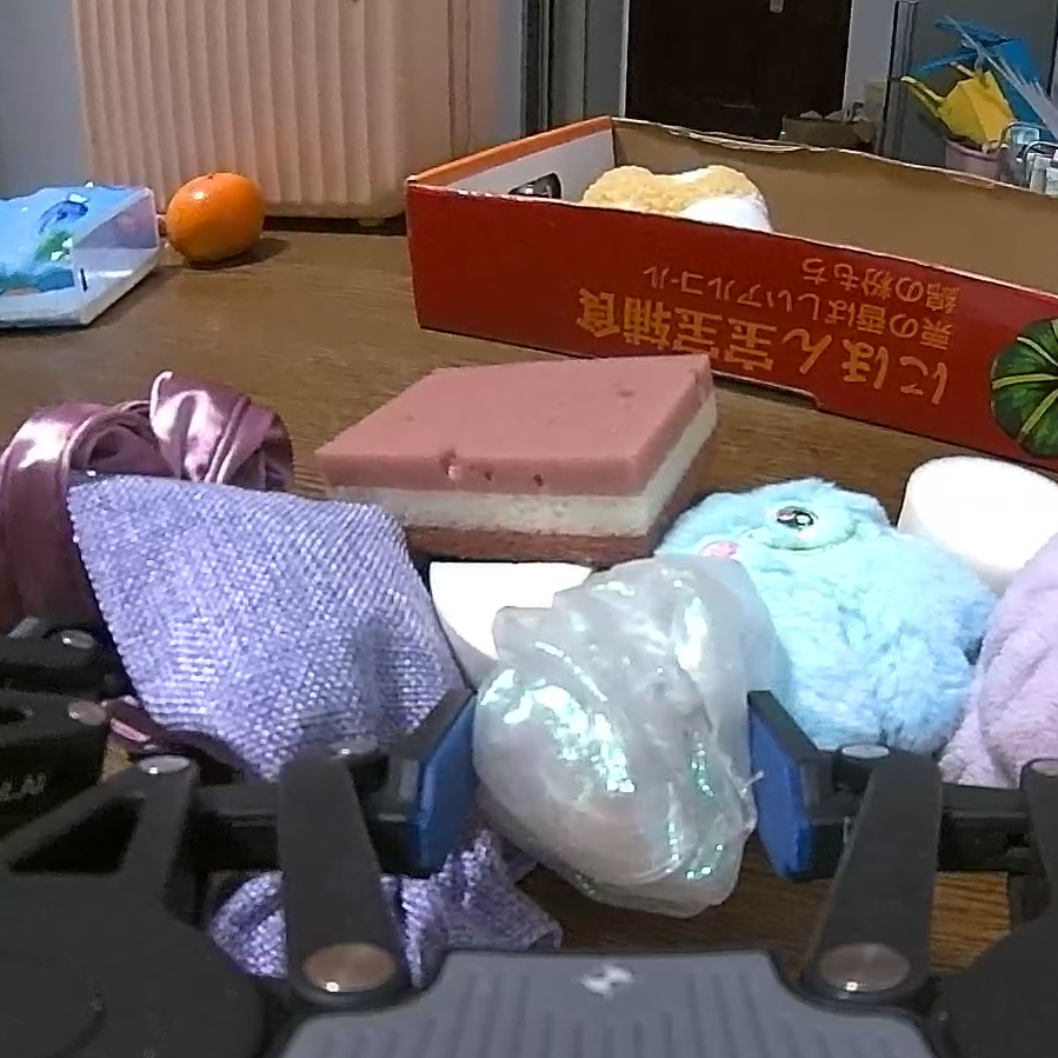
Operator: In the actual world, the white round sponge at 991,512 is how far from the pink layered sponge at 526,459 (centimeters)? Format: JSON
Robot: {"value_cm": 12.9}
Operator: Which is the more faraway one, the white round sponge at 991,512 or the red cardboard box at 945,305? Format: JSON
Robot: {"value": "red cardboard box"}
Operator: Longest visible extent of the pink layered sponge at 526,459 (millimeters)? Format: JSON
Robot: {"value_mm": 109}
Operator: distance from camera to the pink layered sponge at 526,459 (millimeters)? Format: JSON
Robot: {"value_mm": 218}
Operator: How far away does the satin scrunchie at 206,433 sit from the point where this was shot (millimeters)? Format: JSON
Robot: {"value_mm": 212}
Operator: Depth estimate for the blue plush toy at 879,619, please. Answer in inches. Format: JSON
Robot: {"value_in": 7.5}
